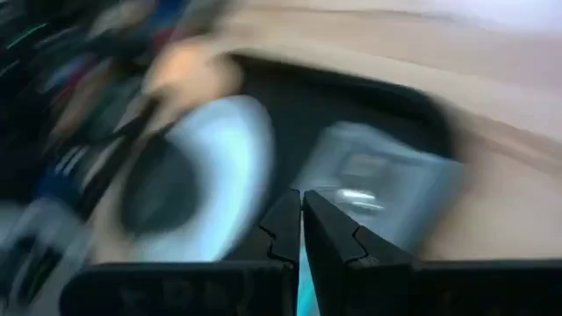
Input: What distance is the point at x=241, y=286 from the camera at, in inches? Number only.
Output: 1.4
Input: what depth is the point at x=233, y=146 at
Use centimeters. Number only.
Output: 38.6
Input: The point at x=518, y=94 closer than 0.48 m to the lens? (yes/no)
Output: yes
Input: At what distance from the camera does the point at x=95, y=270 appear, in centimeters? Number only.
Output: 3.5
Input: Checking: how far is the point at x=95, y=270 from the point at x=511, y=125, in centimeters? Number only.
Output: 24.4
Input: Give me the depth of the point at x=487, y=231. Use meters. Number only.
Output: 0.180
